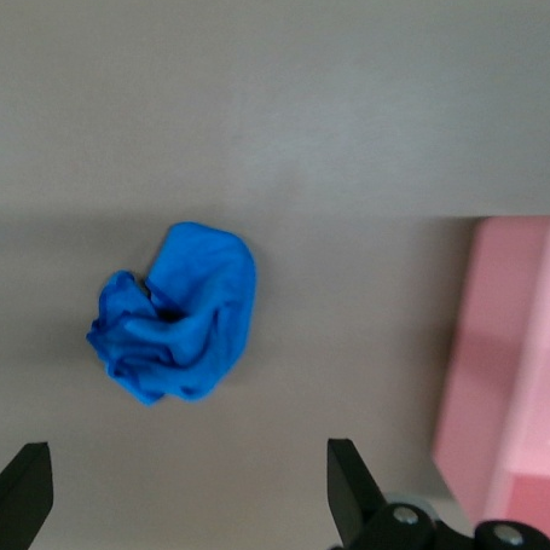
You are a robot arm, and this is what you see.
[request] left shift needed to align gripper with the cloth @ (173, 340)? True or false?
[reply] true
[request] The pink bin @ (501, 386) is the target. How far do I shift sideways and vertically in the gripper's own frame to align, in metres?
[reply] right: 0.203 / down: 0.031
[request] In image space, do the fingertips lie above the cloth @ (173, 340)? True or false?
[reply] false
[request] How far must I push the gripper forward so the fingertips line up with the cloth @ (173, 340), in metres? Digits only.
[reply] 0.163
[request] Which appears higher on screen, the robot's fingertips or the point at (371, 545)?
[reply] the robot's fingertips
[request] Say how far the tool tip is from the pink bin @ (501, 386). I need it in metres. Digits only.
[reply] 0.253
